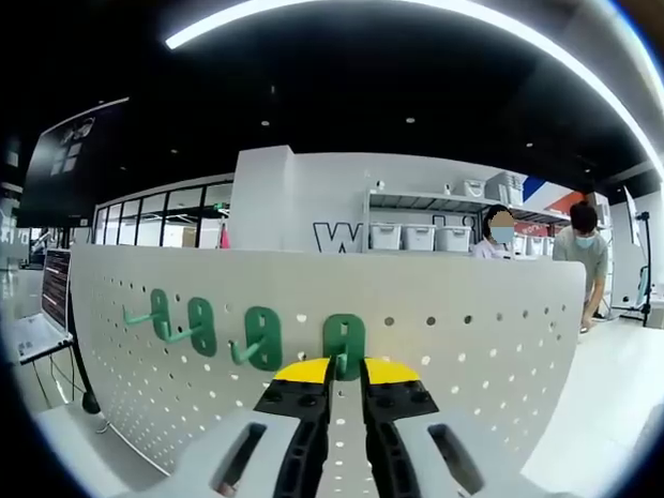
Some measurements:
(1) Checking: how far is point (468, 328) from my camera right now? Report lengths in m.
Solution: around 0.12m
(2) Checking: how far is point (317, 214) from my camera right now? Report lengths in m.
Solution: around 2.66m
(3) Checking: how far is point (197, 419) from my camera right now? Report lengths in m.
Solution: around 0.14m
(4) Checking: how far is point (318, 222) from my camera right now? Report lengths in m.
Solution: around 2.64m
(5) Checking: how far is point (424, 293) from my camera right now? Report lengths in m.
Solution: around 0.12m
